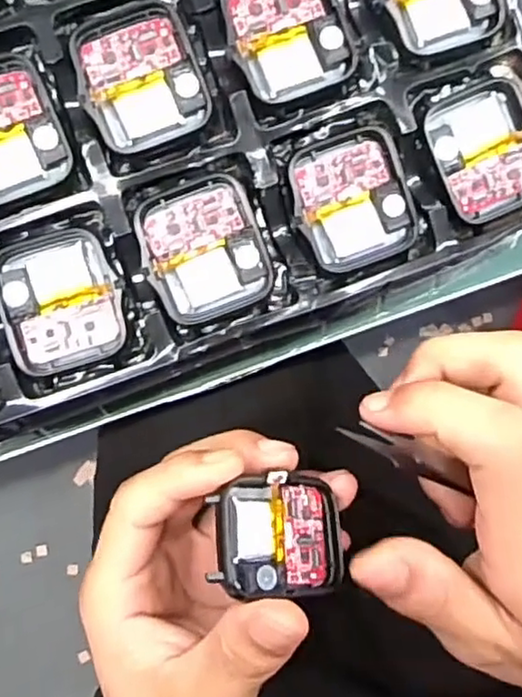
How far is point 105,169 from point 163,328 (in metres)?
0.053

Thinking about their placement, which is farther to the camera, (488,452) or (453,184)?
(453,184)

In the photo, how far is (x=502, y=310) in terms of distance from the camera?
1036mm

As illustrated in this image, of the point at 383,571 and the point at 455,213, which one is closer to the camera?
the point at 383,571

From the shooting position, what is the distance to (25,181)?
205mm

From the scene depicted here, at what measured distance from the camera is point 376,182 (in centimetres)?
21.6

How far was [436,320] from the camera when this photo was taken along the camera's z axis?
1037mm

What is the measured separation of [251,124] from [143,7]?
5.0 centimetres

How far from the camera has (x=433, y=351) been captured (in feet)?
0.716

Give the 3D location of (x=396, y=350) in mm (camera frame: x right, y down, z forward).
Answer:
(213, 3, 1025)

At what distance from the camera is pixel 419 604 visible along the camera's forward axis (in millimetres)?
201

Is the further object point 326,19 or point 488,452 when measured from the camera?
point 326,19

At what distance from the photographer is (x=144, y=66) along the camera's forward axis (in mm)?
206

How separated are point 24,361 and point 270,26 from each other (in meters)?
0.133

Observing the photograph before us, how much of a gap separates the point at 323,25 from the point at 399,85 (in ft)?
0.103

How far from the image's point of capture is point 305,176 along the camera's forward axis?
0.213 meters

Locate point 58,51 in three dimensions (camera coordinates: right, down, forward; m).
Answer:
(-0.063, -0.093, 0.201)

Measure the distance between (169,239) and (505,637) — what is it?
16.5cm

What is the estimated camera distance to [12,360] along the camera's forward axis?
0.664 feet

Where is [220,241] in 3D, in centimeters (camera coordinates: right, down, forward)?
(-1.3, -3.5, 21.0)

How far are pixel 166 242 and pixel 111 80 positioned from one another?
0.055m
